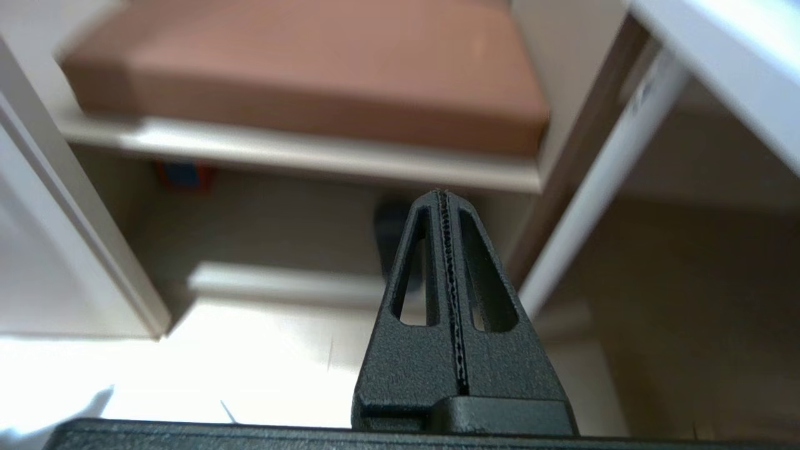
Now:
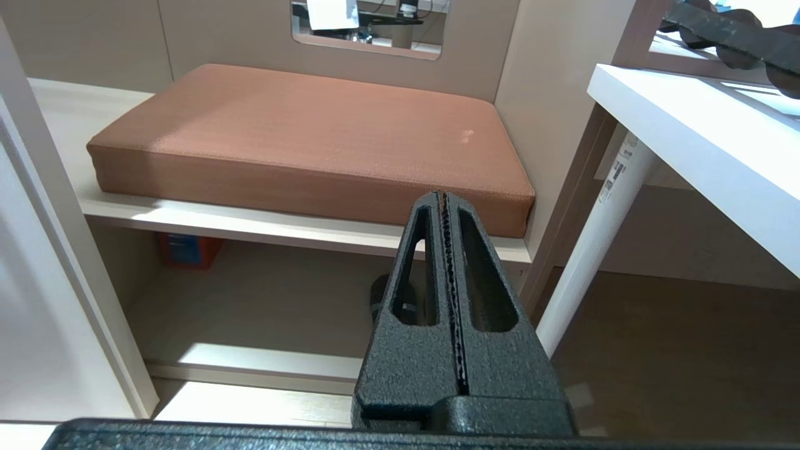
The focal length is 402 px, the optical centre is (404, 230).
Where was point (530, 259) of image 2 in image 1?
[539, 185]
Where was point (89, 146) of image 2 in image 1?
[61, 63]
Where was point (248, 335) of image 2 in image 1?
[252, 257]
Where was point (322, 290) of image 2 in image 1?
[324, 212]
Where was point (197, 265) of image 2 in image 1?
[196, 187]
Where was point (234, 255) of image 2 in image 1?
[233, 176]
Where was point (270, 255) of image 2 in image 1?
[270, 176]
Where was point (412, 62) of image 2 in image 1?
out of view
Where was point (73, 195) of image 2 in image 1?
[50, 118]
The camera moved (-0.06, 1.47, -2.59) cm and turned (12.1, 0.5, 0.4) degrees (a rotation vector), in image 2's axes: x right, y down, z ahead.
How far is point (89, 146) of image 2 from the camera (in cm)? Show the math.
Match in image 1: (61, 63)
Lens distortion: too large to triangulate
Estimated depth ≈ 57.1 cm
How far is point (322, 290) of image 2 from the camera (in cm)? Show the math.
Match in image 1: (324, 212)
Lens distortion: small
Corrected for the turn = (324, 212) rotated by (-12.1, -0.5, -0.4) degrees = (319, 298)
Parallax in y = 298 - 290 = 8 px, too small to triangulate
Estimated depth ≈ 95.9 cm
